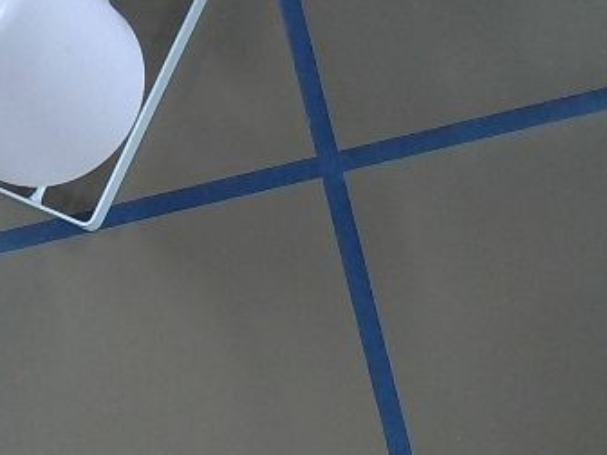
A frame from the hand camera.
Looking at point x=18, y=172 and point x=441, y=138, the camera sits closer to point x=18, y=172.
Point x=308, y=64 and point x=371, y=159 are 5.3 centimeters apart.
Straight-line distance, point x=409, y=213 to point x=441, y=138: 3.8 centimeters.
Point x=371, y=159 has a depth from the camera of 38.8 centimeters.
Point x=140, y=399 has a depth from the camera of 36.7 centimeters.
